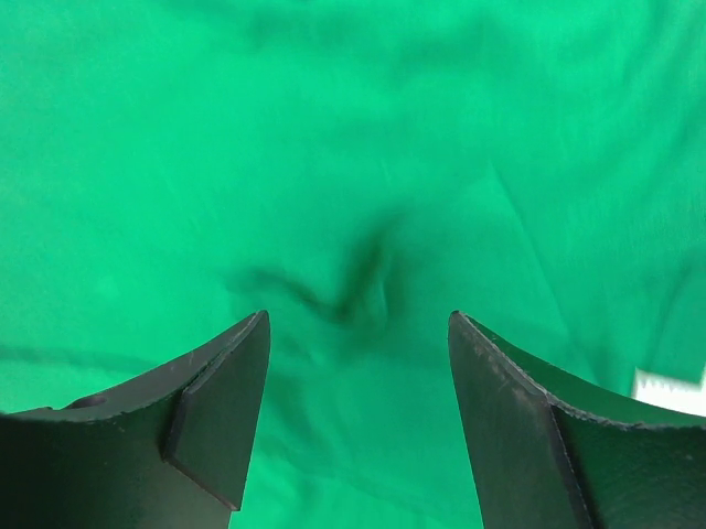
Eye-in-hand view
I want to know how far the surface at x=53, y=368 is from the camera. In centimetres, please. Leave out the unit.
23.8

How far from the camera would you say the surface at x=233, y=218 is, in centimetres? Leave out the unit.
21.8

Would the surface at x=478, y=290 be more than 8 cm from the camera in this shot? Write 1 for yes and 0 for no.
1

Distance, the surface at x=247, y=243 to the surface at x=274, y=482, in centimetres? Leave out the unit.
12.2

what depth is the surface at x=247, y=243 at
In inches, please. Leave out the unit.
8.6

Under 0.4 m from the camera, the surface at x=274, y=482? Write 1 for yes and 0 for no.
1

